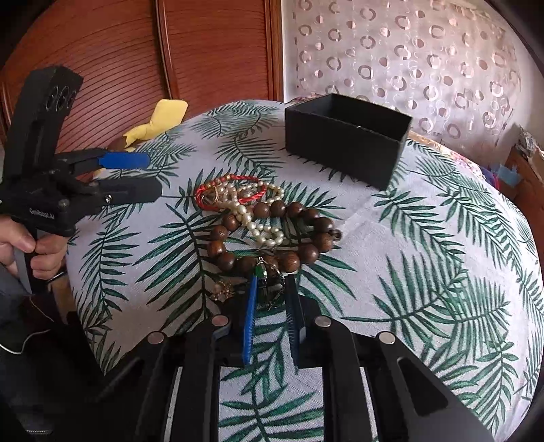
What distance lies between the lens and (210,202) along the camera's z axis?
0.604 feet

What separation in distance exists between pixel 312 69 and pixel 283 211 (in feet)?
7.415

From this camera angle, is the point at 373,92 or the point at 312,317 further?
the point at 373,92

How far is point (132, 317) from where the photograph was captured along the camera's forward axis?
4.59 inches

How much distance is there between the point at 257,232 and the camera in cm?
15.2

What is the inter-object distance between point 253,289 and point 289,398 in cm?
6.6

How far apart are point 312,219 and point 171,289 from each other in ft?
0.381

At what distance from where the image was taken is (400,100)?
1371 millimetres

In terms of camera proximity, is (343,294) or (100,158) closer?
(343,294)

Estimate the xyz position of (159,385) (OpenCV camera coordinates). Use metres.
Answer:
(-0.037, 0.052, 0.048)

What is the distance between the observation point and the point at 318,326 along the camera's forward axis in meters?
0.073

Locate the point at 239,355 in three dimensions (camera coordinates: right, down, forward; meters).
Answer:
(-0.011, 0.045, 0.065)

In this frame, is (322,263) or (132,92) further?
(132,92)

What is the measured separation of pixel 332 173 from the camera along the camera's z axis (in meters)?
0.211

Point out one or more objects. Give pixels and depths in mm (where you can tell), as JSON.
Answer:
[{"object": "small green pendant", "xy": [261, 271], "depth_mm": 123}, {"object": "red cord bracelet", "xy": [231, 190]}, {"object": "wooden panel", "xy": [135, 51]}, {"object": "palm-leaf cover", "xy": [424, 238], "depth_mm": 148}]

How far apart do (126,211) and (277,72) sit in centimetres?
140.3

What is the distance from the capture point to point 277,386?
90 mm

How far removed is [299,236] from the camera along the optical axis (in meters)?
0.158
